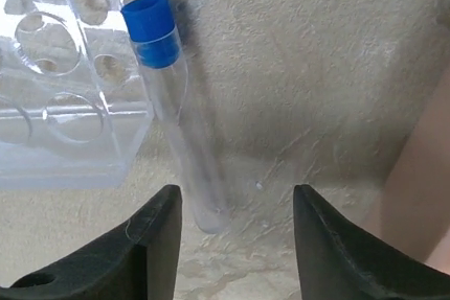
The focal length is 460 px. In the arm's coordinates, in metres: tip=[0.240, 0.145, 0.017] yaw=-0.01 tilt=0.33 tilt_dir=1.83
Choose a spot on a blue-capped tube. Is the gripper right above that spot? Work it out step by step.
Blue-capped tube: at (149, 18)
Where the gripper would land: (239, 176)
Offset right in the picture ≈ -0.021 m
Offset up in the picture ≈ 0.059 m
Picture right, in the arm's axes = (cos(yaw), sin(yaw)) = (cos(-0.01), sin(-0.01)) = (1.000, -0.010)
Picture up, in the arm's axes = (-sin(yaw), cos(yaw)) = (0.010, 1.000)
Move = offset right × picture right + offset up × picture up = -0.021 × (1.000, -0.010) + 0.059 × (0.010, 1.000) = (-0.020, 0.059) m
Goal = tip + move = (0.240, 0.145) + (-0.020, 0.059) = (0.220, 0.204) m
Length of the move = √((-0.020)² + 0.059²) = 0.062 m
Lined up (within 0.02 m)? 0.062 ≥ 0.02, so no
